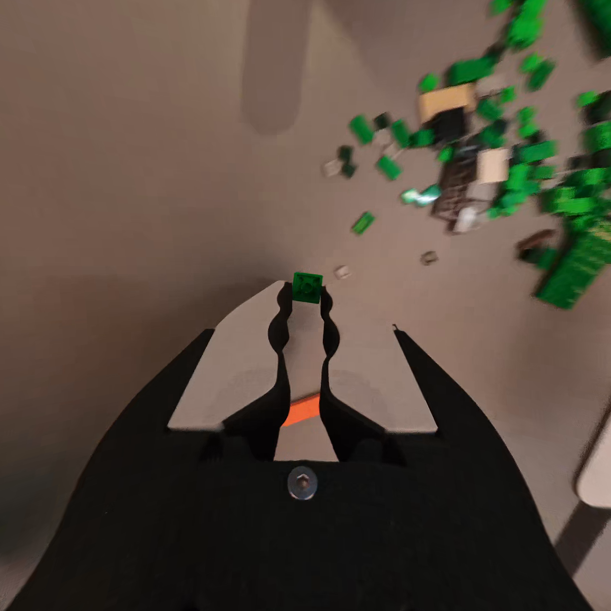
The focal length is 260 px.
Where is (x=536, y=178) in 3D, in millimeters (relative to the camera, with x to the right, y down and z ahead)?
(161, -88, 179)

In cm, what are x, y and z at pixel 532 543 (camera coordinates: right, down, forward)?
(4.0, 4.2, 4.5)

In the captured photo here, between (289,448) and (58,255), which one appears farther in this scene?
(289,448)

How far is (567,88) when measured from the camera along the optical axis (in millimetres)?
171

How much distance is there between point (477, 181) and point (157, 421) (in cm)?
21.8

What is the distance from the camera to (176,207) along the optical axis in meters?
0.168

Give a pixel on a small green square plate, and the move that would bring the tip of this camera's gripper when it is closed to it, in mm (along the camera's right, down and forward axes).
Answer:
(306, 287), offset (1, 0, -1)

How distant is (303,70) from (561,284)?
23.8 cm

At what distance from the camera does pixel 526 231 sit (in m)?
0.191

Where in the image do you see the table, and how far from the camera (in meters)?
(132, 198), 0.164 meters

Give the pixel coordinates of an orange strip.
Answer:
(304,410)

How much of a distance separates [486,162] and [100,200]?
25.1cm

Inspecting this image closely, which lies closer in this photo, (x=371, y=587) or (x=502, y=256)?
(x=371, y=587)

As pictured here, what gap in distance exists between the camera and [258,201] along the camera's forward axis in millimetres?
171

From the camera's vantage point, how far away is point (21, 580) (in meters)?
0.223

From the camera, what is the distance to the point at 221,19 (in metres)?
0.147

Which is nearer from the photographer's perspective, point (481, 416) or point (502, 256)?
point (481, 416)

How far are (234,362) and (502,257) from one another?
0.699ft

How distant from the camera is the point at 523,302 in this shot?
0.204 meters

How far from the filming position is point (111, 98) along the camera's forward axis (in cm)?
15.1
